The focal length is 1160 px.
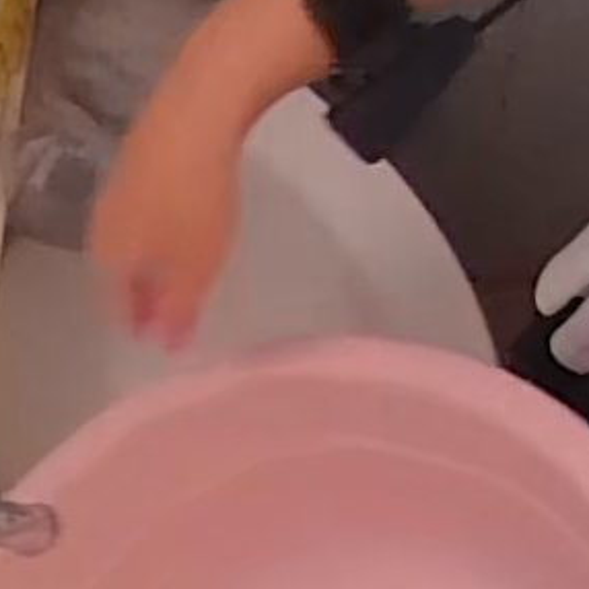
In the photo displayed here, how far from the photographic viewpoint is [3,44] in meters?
0.757

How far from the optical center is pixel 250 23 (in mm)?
448

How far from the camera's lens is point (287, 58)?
0.452m

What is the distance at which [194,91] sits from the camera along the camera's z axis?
463 mm

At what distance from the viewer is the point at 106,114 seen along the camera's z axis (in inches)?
30.57

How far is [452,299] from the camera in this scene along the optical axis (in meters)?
0.748

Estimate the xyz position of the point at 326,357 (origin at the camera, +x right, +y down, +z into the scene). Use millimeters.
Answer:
(16, 30, 564)

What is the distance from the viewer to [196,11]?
2.547 feet

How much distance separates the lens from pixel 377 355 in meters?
0.558

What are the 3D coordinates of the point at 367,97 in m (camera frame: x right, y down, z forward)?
(0.031, -0.082, 0.481)

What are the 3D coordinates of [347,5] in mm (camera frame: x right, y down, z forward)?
(20, -111, 444)

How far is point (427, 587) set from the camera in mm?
675

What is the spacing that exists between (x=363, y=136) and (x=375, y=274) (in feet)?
1.027
